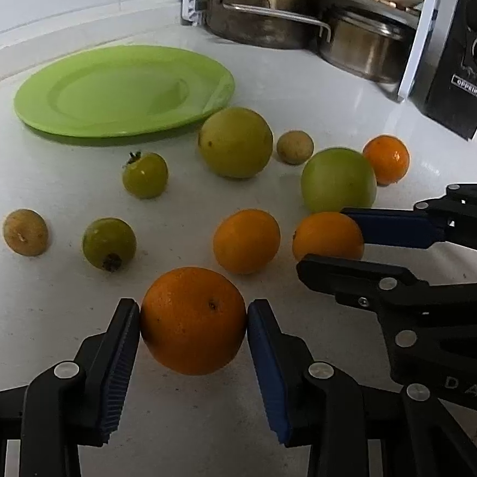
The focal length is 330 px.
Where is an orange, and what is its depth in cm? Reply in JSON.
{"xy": [192, 323], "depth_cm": 11.0}
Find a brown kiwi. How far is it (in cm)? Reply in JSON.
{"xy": [25, 232], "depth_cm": 16.8}
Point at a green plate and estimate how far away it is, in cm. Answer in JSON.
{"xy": [110, 92], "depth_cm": 31.9}
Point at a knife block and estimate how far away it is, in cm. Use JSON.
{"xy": [462, 74], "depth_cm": 30.0}
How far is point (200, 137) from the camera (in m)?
0.224
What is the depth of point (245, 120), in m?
0.211
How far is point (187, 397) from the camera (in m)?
0.133
